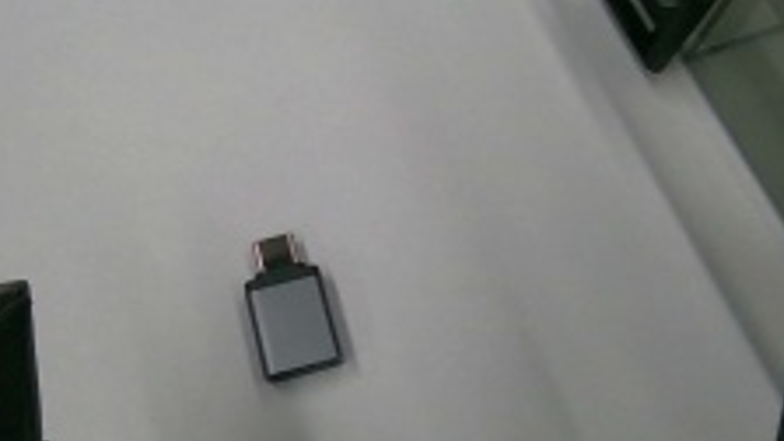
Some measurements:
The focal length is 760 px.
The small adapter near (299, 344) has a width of 13 mm.
